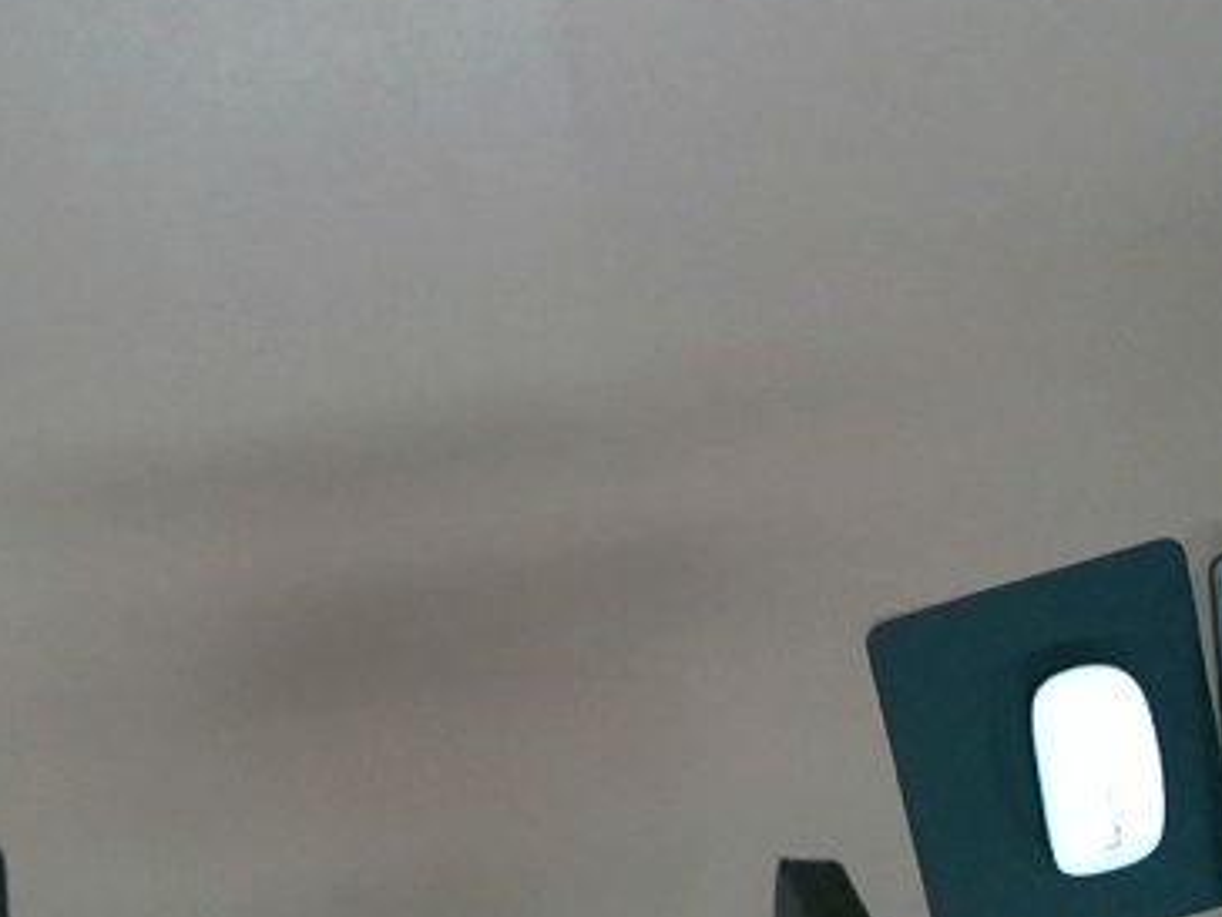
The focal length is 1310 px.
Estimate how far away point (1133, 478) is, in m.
0.62
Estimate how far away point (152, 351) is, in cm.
59.2
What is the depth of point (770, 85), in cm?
58.1
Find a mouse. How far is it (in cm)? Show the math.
Position in the image: (1096, 747)
Edge pixels: (1038, 778), (1161, 759)
Span in pixels = √((1161 - 1038)² + (778 - 759)²) = 124 px
Physical span ≈ 6.1 cm
Distance = focal length × physical span / span in pixels = 1310 × 6.1 / 124 = 64.4 cm
